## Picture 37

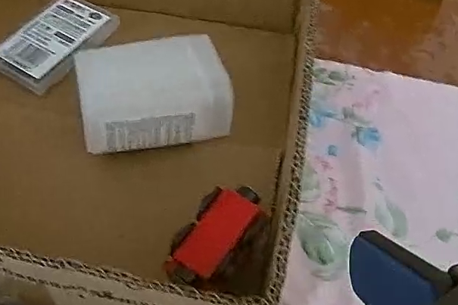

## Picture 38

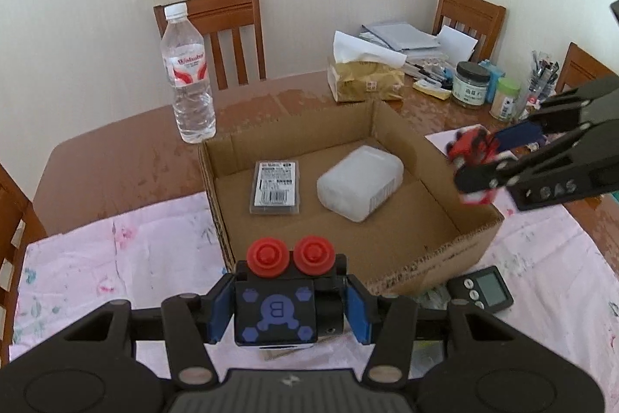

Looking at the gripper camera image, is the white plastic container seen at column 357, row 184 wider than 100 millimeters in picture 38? No
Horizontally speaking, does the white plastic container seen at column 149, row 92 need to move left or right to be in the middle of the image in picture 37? Right
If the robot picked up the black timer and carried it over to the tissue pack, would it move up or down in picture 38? Up
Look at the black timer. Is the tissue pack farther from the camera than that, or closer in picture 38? Farther
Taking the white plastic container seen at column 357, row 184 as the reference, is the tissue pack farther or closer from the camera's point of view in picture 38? Farther
